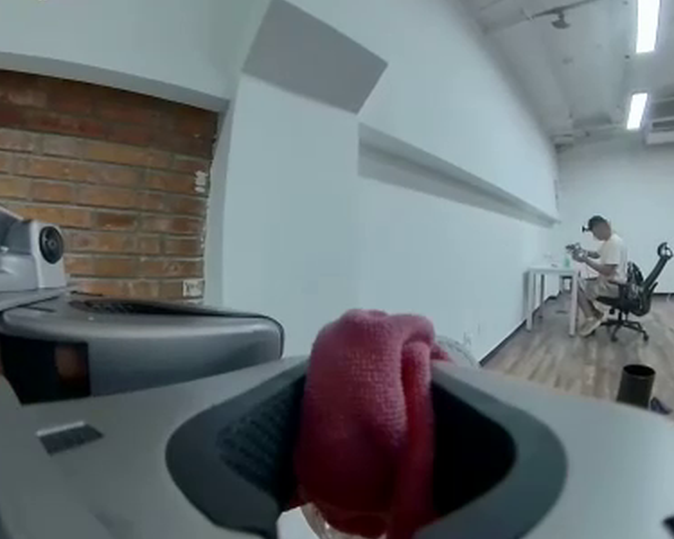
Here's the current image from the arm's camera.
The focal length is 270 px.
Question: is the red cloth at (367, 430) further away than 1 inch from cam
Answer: Yes

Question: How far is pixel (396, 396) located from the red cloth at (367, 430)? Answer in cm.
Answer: Roughly 1.4 centimetres

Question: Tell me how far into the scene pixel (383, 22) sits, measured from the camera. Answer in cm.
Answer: Roughly 64.2 centimetres

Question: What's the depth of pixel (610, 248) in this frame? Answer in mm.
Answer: Roughly 1943 millimetres

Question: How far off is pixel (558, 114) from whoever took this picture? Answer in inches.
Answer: Roughly 113.0 inches

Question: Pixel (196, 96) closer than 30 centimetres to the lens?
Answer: No

